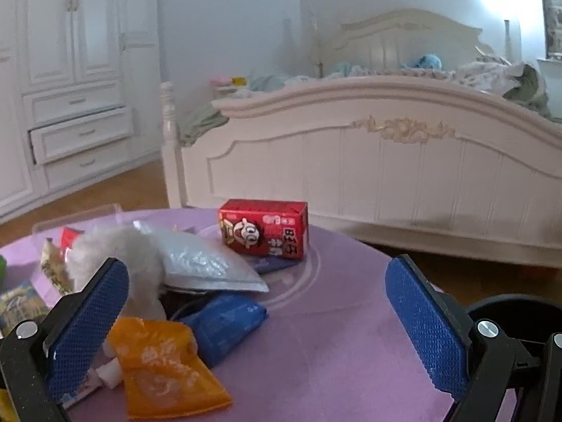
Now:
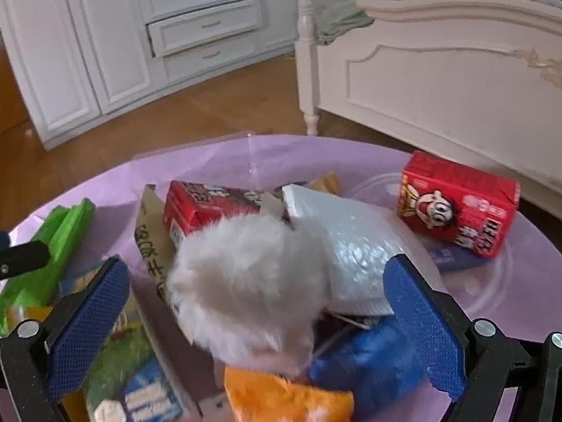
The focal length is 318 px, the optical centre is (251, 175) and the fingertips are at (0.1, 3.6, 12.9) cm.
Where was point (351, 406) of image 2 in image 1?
[191, 338]
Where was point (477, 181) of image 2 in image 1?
[271, 205]
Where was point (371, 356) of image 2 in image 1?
[201, 313]
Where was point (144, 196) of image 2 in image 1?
[45, 245]
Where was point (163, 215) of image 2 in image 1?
[59, 253]
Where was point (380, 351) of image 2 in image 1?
[207, 310]
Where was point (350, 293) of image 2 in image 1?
[178, 271]
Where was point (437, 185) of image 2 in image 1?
[242, 214]
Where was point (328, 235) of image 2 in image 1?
[160, 240]
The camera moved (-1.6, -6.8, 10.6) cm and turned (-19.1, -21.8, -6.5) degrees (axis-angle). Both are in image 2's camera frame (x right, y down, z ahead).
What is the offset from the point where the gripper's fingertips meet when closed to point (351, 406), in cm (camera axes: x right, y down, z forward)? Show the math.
In image 1: (191, 338)
Lens distortion: too large to triangulate
Depth by eye ~ 11.1 cm
Right of the camera ~ 4.5 cm
Down from the camera ~ 10.4 cm
From the fingertips = (right, down, depth) - fingertips = (4.5, 10.4, 11.1) - (0.1, 3.6, 12.9) = (4.4, 6.8, -1.8) cm
Between the fingers? no
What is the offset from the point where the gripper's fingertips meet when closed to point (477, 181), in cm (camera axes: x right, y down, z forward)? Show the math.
In image 1: (271, 205)
Lens distortion: large, but it has little effect on this depth
Without the rotation = (271, 205) rotated by (19.1, 21.8, 6.5) degrees = (408, 104)
Shift in y = 104 - 181 = -77 px
Pixels from centre = 104 - 175 = -71 px
Depth = (focal length * move down - pixels from centre * move ahead) / shift = (318 * (-6.8) - (-71) * 10.6) / (-77) = (-2162.4 - (-752.6)) / (-77) = -1409.8 / (-77) = 18.3 cm
Right of the camera ~ 15.9 cm
Down from the camera ~ 0.4 cm
From the fingertips = (right, down, depth) - fingertips = (15.9, 0.4, 18.3) - (0.1, 3.6, 12.9) = (15.8, -3.2, 5.4) cm
Between the fingers? no
